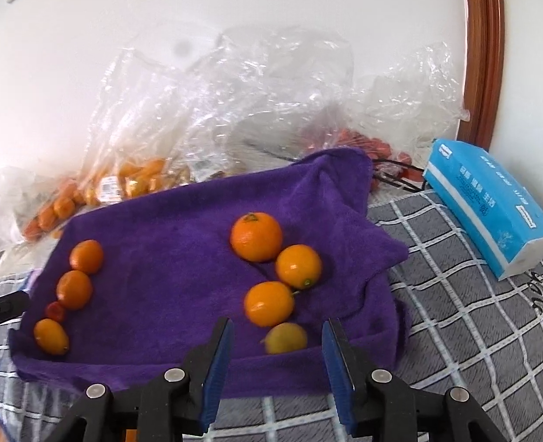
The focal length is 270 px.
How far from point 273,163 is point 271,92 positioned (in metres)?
0.09

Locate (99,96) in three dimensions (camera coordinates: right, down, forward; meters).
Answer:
(-0.240, -0.185, 0.292)

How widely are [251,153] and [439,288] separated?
0.824 feet

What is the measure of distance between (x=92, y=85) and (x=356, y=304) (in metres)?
0.50

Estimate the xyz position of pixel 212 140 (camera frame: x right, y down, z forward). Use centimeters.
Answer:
(-7.0, -9.8, 30.8)

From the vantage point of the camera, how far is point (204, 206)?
0.29 meters

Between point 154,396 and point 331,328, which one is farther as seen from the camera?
point 331,328

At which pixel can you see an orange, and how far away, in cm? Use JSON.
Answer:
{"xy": [256, 237], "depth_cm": 21.9}

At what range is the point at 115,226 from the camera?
0.29m

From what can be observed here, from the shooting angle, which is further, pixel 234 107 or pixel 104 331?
pixel 234 107

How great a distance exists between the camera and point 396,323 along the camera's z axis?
14.1 centimetres

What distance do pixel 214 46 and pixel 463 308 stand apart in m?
0.44

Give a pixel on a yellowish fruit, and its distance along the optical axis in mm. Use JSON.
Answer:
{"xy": [286, 338], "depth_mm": 154}

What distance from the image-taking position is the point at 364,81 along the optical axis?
15.01 inches

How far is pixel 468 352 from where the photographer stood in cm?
13.6

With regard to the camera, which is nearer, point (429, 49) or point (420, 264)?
point (420, 264)

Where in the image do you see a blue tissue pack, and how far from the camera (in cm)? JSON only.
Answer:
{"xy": [486, 204], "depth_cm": 18.8}

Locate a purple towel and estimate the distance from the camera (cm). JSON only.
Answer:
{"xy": [168, 265], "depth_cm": 24.6}

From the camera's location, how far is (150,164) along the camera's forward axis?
356 mm

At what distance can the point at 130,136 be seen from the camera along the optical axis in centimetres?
34.1

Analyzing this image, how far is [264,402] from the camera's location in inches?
5.71
